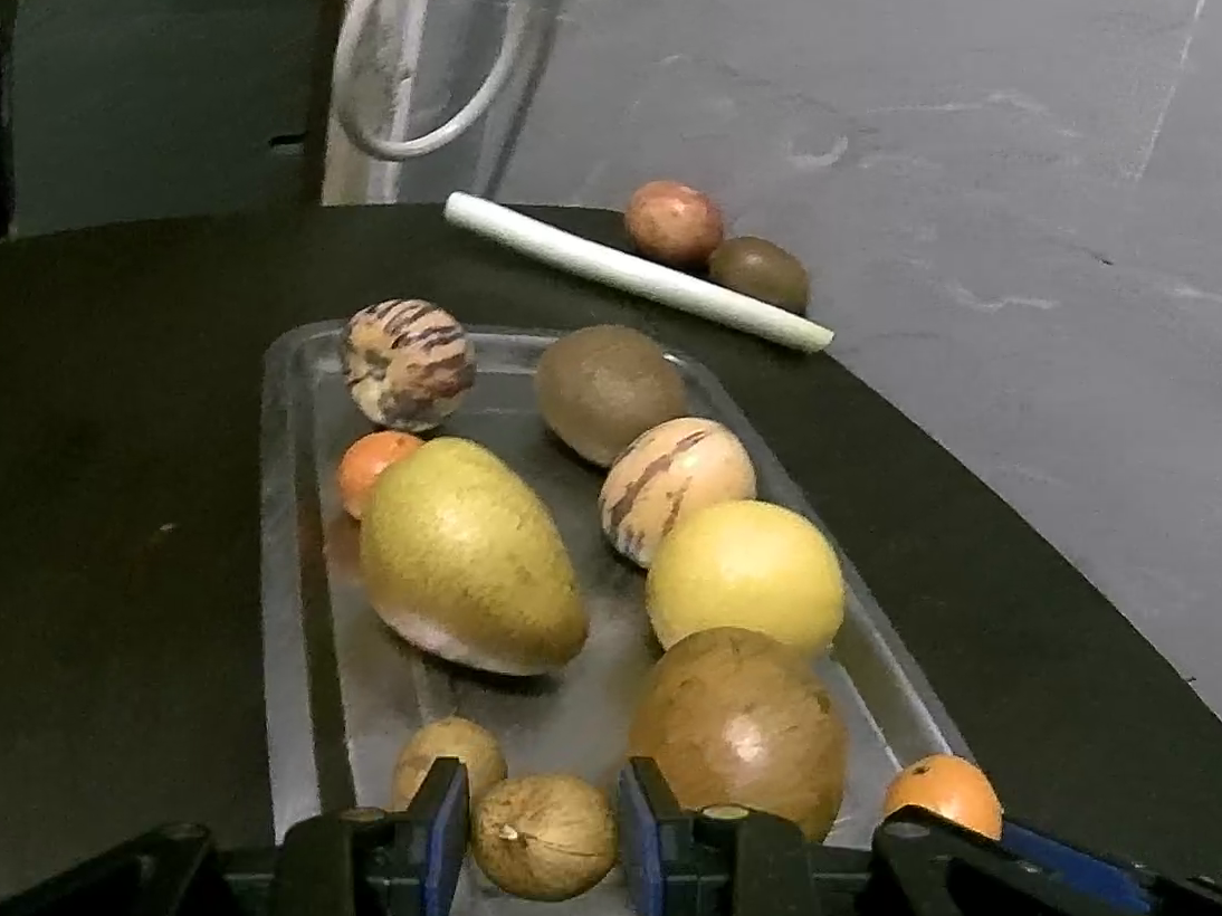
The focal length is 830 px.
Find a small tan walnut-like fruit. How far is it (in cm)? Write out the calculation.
Pixel: (542, 833)
Edge pixels: (545, 774), (545, 902)
Apparent span = 902 - 774 = 128 px
Real span ≈ 2.3 cm
Depth = focal length · real span / apparent span = 830 · 2.3 / 128 = 14.9 cm
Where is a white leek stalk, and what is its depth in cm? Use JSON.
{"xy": [637, 269], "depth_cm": 44.5}
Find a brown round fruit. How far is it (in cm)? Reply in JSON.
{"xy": [743, 738], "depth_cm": 17.0}
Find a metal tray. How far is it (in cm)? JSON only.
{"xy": [296, 521], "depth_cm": 25.0}
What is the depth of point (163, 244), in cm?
40.9
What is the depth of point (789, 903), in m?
0.083
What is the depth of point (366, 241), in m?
0.448
